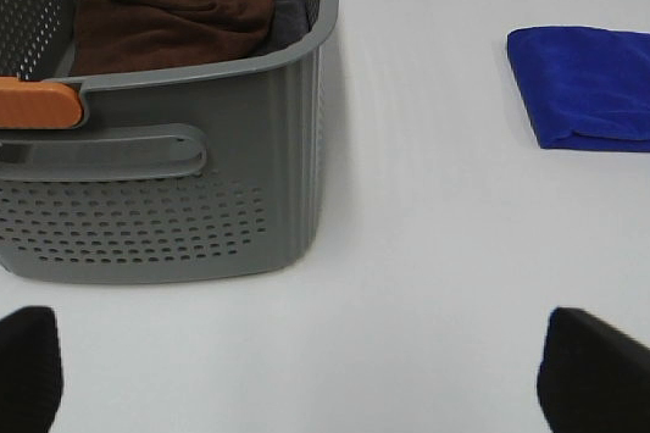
Prompt: Estimate the distance from the fingertips to the brown towel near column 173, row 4.
Response: 43.2 centimeters

